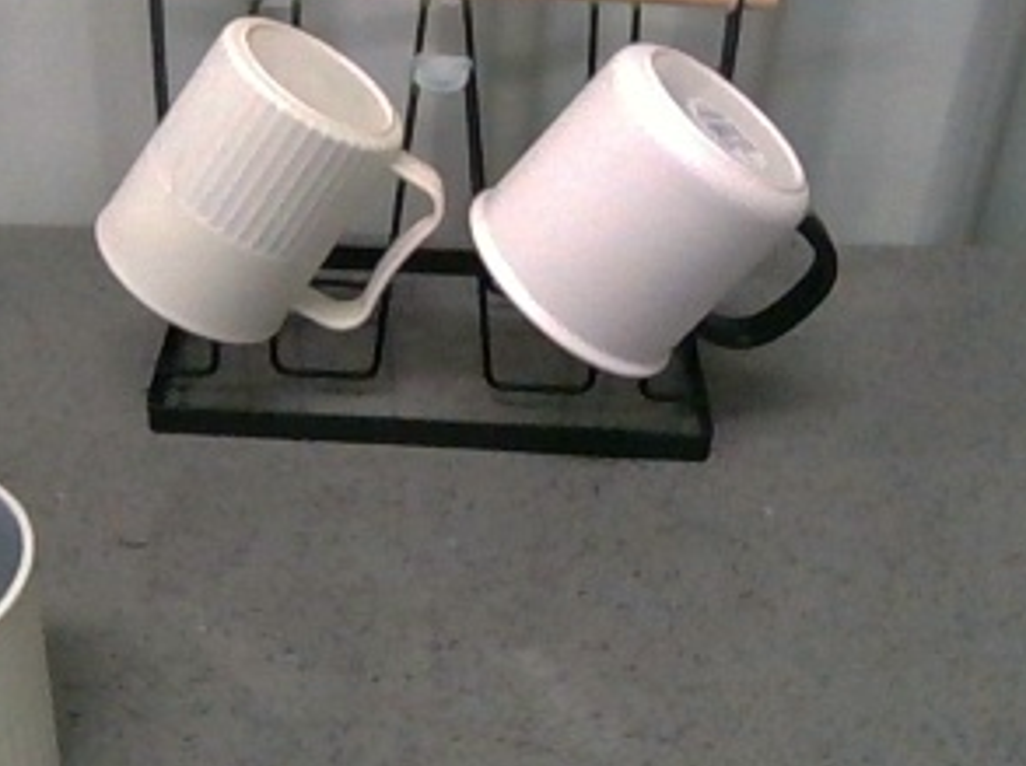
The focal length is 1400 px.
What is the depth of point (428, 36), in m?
0.559
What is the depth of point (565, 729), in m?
0.438
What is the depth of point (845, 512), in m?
0.527
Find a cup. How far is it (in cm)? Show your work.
Location: (281, 138)
Edges: (193, 333), (366, 74)
Size in the image = √((366 − 193)² + (333 − 74)²) = 311 px
Physical size ≈ 11.6 cm
Depth = focal length × physical size / size in the image = 1400 × 11.6 / 311 = 52.2 cm
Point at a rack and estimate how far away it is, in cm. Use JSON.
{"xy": [390, 383], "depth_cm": 59.2}
